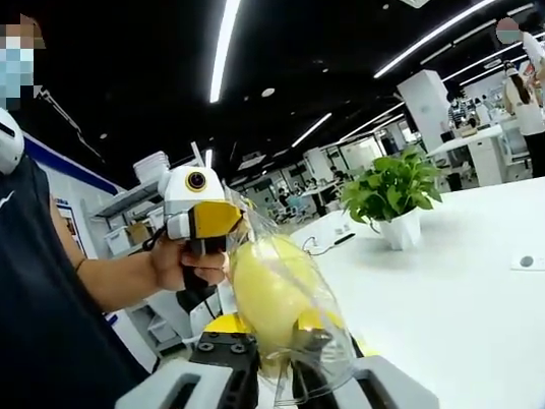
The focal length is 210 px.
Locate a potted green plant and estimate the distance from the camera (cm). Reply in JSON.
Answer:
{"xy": [392, 196], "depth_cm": 51.5}

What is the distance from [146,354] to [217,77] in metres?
3.285

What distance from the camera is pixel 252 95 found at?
10.388ft

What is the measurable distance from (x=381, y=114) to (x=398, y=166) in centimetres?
553.2

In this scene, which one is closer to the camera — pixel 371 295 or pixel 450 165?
pixel 371 295

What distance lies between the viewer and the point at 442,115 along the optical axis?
11.563ft

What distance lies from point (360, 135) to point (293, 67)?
3.249 meters

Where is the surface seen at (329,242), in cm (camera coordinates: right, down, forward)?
(29.9, 19.7, 107.6)

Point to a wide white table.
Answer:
(498, 331)

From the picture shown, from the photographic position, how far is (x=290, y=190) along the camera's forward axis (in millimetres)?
6112

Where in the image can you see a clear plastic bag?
(307, 366)

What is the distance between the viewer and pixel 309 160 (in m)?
5.883

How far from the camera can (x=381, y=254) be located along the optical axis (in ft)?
2.220

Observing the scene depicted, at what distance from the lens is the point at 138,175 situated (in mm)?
2038

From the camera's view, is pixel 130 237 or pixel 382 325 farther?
pixel 130 237

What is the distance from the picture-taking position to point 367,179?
61.2cm

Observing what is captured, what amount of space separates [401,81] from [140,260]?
621.5cm

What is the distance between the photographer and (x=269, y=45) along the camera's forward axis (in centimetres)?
209.6

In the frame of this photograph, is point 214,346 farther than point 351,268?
No

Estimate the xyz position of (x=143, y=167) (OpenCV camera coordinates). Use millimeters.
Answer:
(-1443, -432, 2075)
